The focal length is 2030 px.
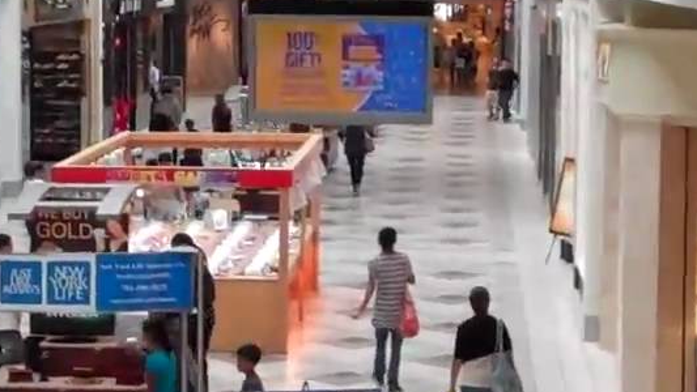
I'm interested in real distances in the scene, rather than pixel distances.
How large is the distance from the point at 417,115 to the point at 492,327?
10.9ft

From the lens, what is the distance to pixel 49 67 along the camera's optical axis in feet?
112

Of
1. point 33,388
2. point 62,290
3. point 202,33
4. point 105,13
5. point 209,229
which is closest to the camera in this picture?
point 62,290

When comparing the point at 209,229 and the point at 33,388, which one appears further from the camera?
the point at 209,229

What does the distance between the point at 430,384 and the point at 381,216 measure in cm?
1158

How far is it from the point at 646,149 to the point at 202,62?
39.9 metres

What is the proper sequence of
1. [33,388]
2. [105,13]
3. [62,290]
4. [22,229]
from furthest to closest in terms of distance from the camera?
[105,13] > [22,229] > [33,388] > [62,290]

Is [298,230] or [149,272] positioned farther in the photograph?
[298,230]

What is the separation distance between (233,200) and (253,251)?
131cm

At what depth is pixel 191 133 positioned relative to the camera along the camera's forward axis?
2342 centimetres

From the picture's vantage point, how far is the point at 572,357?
18.3 meters

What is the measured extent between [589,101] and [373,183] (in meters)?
12.5

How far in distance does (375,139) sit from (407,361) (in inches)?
940

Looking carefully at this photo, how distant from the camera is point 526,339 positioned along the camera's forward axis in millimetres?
19118

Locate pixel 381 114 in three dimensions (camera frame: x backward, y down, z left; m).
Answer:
(-16.21, -0.65, -0.26)

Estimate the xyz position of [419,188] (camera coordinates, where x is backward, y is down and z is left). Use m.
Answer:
(-32.09, -0.11, -1.11)

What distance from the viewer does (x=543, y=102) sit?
3264cm

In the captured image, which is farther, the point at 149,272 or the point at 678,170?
the point at 678,170

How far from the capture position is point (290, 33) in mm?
15346

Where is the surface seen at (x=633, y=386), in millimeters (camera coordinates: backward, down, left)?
(-15979, 1491, -2233)

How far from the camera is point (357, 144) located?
3095 centimetres

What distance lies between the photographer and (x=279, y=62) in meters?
15.7

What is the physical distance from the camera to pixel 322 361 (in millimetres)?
17900
